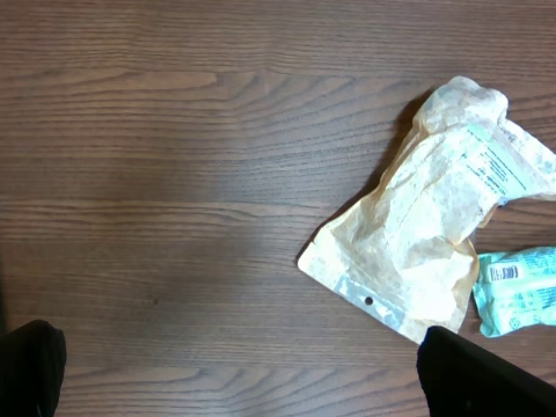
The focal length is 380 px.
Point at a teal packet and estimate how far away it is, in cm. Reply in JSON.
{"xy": [522, 300], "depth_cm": 34.5}
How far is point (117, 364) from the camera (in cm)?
36.5
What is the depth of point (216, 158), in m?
0.361
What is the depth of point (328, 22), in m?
0.359
